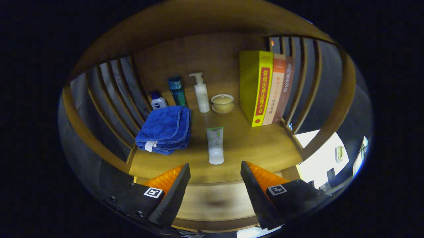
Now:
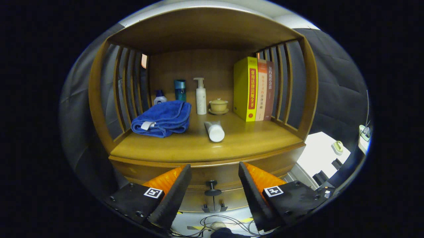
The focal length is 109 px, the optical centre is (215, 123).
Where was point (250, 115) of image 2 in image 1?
[257, 120]
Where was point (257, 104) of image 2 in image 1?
[266, 109]
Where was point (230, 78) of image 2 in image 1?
[236, 68]
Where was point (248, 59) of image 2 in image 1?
[260, 54]
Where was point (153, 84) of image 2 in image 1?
[145, 83]
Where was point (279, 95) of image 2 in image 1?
[294, 102]
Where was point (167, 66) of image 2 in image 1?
[155, 61]
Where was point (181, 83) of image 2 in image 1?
[176, 83]
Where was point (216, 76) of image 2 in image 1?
[217, 66]
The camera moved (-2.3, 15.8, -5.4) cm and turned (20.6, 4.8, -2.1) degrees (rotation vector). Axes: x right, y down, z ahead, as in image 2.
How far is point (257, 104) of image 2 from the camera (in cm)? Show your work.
Same point in image 1: (266, 109)
Lens distortion: too large to triangulate
Depth: about 38.3 cm
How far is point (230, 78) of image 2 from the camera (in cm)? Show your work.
Same point in image 1: (236, 68)
Lens distortion: too large to triangulate
Depth: about 49.6 cm
